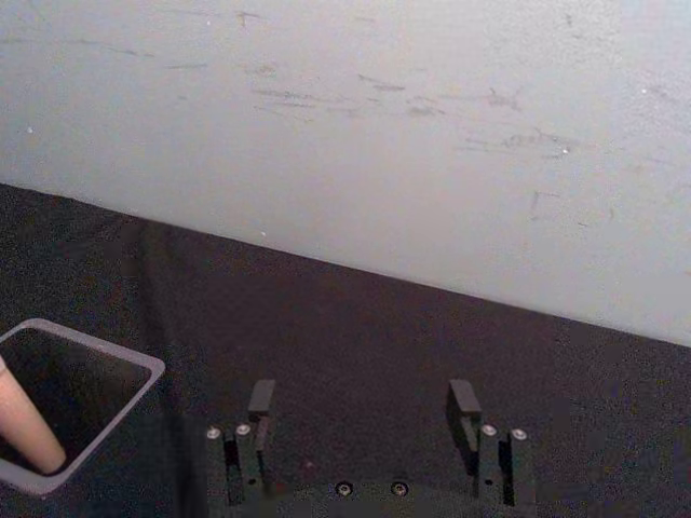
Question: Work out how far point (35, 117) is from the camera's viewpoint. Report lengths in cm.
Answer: 46.5 cm.

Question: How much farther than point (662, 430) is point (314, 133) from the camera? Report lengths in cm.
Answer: 8.4 cm.

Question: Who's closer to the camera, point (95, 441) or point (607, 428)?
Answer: Point (95, 441).

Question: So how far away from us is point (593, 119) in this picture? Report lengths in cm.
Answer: 32.1 cm.

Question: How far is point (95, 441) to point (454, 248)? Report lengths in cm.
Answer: 34.0 cm.

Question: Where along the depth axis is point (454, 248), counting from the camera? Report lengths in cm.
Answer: 40.8 cm.

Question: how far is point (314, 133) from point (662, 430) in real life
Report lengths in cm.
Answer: 36.0 cm.

